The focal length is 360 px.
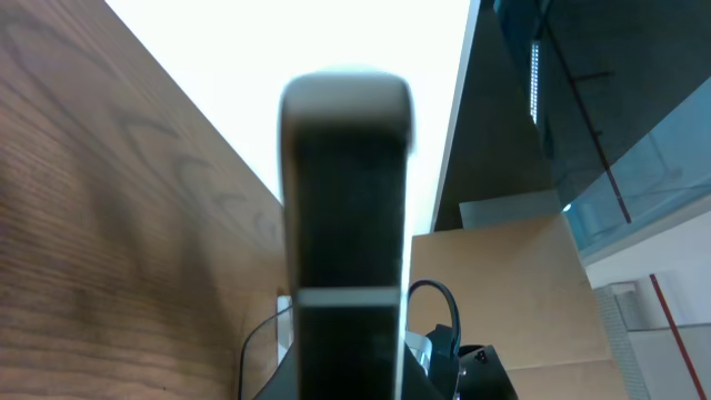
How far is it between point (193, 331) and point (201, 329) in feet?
0.057

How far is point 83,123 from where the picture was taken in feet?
0.979

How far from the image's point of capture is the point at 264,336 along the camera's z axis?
24.66 inches

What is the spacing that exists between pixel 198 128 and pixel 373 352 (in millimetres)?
510

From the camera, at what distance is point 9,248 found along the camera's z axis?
0.743ft

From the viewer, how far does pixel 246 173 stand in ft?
2.138

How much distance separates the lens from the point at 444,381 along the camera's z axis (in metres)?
0.194

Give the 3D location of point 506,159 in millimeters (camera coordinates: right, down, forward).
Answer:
(510, -144, 1249)

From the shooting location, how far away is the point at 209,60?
0.415m

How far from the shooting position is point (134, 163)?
1.168ft

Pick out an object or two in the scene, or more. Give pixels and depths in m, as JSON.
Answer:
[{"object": "phone", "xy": [346, 222], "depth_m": 0.046}]

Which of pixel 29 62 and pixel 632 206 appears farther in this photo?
pixel 632 206

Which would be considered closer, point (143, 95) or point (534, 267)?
point (143, 95)

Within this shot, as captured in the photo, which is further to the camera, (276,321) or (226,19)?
(276,321)

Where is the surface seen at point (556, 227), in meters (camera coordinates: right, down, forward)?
(0.611, 0.082, 1.113)

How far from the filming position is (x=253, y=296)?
1.995ft

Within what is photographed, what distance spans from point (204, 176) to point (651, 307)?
3774 millimetres

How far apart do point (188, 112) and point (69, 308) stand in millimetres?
291
